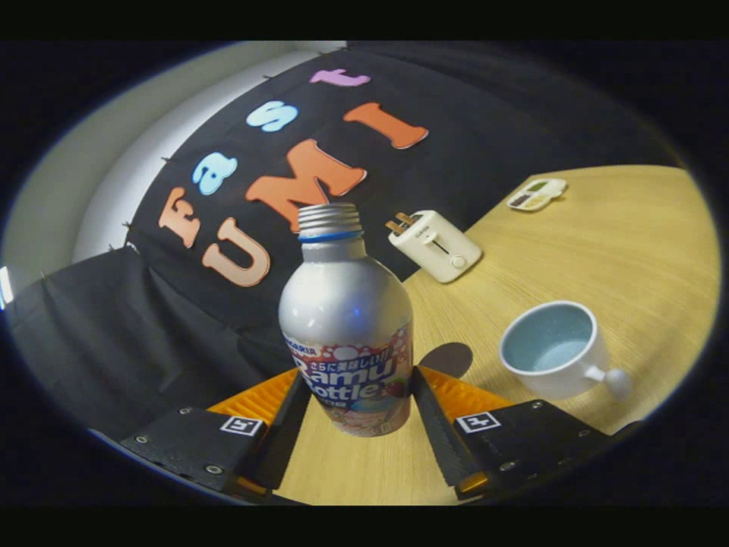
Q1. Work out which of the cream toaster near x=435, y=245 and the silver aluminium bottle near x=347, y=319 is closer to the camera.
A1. The silver aluminium bottle.

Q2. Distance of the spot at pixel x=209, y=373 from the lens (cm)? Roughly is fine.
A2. 99 centimeters.

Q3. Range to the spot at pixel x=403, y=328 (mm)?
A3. 112 millimeters.

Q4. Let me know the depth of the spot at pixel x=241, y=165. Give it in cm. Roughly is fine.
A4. 86 centimeters.

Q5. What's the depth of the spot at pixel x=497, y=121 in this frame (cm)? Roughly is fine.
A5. 68 centimeters.

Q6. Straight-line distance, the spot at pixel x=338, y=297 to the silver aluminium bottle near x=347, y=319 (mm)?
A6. 11 millimeters.

